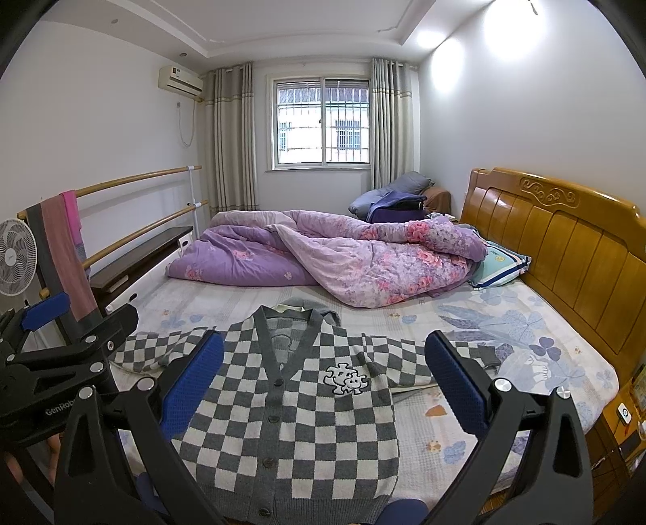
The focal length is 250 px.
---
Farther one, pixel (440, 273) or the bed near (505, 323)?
pixel (440, 273)

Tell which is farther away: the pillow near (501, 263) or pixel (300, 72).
pixel (300, 72)

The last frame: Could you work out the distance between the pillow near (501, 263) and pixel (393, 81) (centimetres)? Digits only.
282.4

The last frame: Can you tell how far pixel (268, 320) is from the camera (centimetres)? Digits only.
77.5

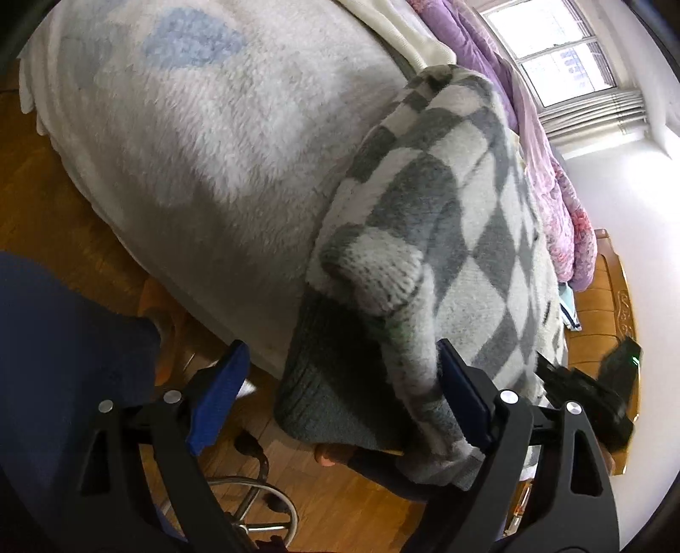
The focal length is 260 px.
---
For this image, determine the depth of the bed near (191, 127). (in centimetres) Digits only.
8.8

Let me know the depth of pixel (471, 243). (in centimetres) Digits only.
11.4

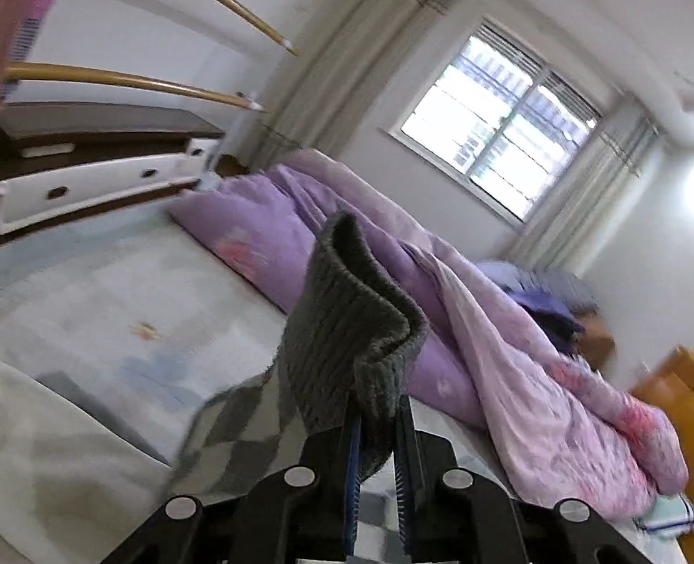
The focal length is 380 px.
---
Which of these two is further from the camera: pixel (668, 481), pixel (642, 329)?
pixel (642, 329)

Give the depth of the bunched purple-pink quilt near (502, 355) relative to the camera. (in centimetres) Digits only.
76.2

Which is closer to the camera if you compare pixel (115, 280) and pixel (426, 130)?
pixel (115, 280)

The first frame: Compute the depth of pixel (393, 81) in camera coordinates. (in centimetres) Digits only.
252.1

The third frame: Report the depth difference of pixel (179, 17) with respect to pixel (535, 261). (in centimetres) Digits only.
-139.5

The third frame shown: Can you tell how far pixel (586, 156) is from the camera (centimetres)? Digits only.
251.5

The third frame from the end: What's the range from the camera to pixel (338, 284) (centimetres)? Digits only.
100.4

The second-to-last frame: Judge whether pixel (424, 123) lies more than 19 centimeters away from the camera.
No

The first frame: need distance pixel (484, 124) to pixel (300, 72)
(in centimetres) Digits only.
248.9

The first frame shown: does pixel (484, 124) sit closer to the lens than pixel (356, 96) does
Yes

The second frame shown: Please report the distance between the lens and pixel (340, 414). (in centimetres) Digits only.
10.2

